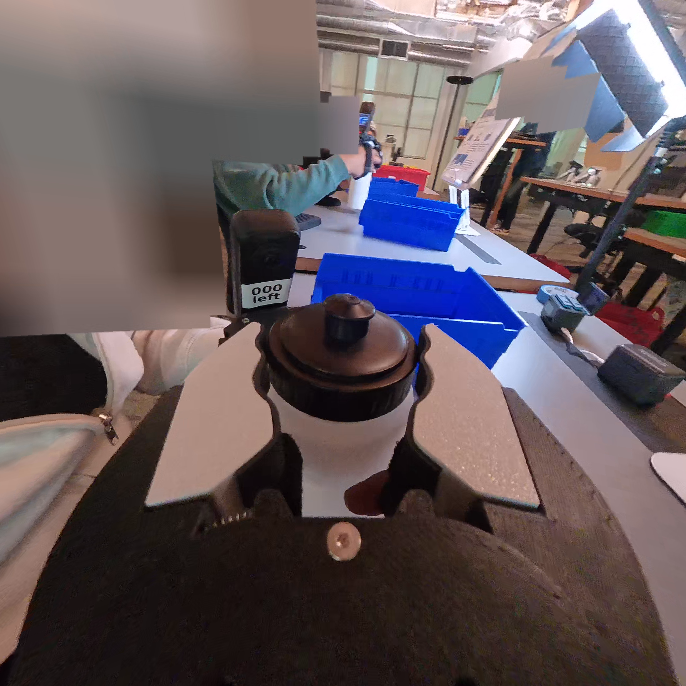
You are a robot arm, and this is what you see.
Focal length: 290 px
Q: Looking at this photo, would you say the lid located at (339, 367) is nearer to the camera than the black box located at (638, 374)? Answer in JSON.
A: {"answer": true}
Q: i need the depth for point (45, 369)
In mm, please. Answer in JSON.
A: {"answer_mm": 222}
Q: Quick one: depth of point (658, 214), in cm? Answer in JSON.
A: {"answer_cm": 165.8}
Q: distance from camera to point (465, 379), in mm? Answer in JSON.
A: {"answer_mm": 93}
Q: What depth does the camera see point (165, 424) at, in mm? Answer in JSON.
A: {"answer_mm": 76}
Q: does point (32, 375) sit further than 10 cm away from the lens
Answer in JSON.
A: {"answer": true}
